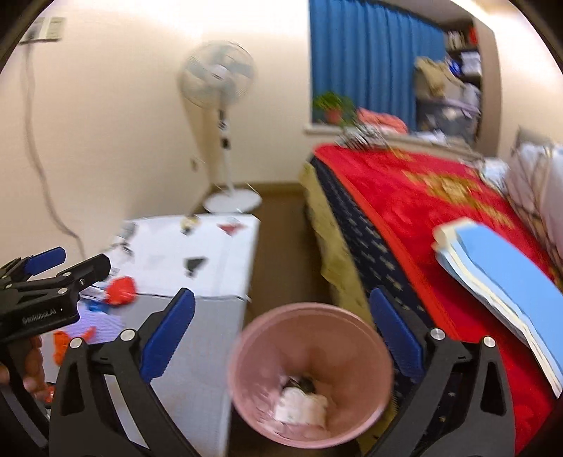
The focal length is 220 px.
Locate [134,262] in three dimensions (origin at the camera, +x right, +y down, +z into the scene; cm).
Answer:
(-38.2, 8.1, 46.6)

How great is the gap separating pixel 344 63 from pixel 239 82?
1.33 meters

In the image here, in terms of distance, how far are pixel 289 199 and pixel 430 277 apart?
4.555ft

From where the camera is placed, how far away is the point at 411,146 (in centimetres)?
145.2

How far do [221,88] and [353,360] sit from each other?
133.9 cm

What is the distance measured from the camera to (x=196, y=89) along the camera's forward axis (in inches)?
38.44

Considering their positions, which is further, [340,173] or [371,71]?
[371,71]

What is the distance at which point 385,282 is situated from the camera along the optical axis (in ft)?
0.98

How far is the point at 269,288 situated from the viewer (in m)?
0.88

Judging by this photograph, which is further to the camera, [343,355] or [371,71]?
[371,71]

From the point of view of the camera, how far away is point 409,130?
6.203ft

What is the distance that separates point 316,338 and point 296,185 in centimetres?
139.3

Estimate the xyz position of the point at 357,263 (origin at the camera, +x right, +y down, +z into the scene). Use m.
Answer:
(0.149, 0.064, 0.406)

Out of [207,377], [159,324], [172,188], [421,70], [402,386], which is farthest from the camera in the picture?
[421,70]

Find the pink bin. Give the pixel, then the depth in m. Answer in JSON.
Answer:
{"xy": [309, 372], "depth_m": 0.446}

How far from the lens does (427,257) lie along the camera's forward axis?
0.27 metres

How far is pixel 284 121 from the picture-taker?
1.39 meters

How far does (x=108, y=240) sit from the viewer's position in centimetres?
53.4
